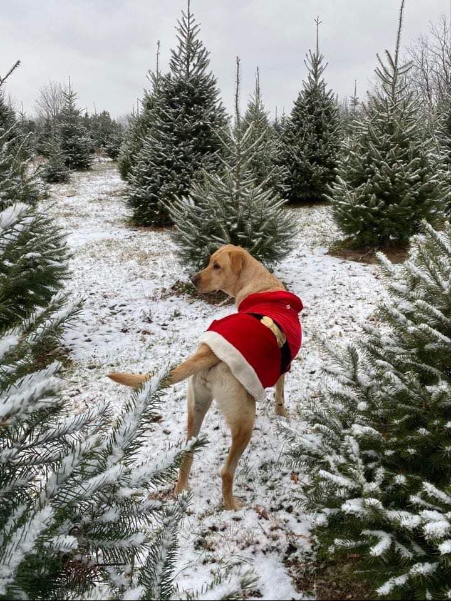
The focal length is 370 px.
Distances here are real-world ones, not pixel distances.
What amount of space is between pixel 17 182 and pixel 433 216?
7.90m

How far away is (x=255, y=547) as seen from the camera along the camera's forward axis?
8.75 feet

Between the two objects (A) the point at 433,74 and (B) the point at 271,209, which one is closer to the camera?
(B) the point at 271,209

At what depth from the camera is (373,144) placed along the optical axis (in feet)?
27.1

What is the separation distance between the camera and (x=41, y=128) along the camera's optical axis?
37.6 metres

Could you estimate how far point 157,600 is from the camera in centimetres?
103

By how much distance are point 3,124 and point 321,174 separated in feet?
63.0

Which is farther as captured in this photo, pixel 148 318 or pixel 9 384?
pixel 148 318

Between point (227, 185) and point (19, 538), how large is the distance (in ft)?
22.1

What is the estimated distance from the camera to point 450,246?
7.04ft

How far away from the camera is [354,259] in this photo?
8.38 m

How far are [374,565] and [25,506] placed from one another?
167 centimetres

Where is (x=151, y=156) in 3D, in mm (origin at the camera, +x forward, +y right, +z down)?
(11133, -2223, -4314)

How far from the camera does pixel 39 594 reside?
3.43 feet

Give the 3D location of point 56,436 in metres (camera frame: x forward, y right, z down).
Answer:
(1.15, -0.52, 0.42)

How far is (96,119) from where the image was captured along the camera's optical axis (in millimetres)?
39062

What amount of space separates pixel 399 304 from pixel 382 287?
5024 mm

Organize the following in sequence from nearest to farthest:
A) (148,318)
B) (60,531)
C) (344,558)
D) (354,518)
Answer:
(60,531)
(354,518)
(344,558)
(148,318)

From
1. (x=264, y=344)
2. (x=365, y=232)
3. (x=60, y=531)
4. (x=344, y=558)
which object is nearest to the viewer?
(x=60, y=531)

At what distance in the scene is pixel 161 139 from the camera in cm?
1116

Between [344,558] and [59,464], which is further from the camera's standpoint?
[344,558]

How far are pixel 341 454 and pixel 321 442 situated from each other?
18cm

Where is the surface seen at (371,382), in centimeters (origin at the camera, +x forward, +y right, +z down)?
(215, 84, 47)
